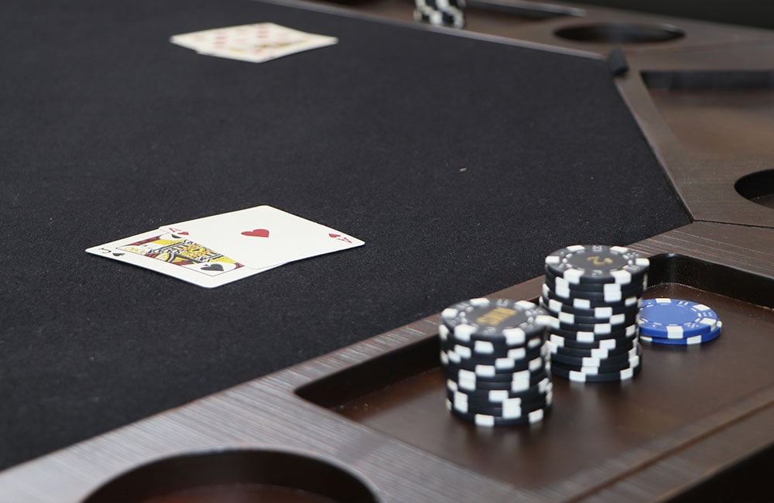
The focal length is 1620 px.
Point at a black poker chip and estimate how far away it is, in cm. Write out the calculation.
Location: (597, 265)
Opposite edges: (546, 262), (648, 266)
Size in the image = √((648 - 546)² + (266 - 262)²) = 102 px
Real size ≈ 3.6 cm
Depth = focal length × real size / size in the image = 1620 × 3.6 / 102 = 57.2 cm
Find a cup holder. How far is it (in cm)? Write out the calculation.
Location: (621, 33)
Opposite edges: (554, 33), (684, 33)
Size in the image = 684 - 554 = 130 px
Real size ≈ 9.5 cm
Depth = focal length × real size / size in the image = 1620 × 9.5 / 130 = 118.4 cm
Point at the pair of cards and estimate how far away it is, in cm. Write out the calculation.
Location: (227, 245)
Opposite edges: (88, 252), (360, 241)
Size in the image = √((360 - 88)² + (252 - 241)²) = 272 px
Real size ≈ 11.7 cm
Depth = focal length × real size / size in the image = 1620 × 11.7 / 272 = 69.7 cm
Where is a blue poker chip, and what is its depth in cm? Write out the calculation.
Location: (676, 318)
Opposite edges: (639, 317), (717, 319)
Size in the image = √((717 - 639)² + (319 - 317)²) = 78 px
Real size ≈ 2.9 cm
Depth = focal length × real size / size in the image = 1620 × 2.9 / 78 = 60.2 cm
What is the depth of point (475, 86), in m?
0.995
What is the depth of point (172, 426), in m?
0.534
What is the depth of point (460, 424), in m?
0.549
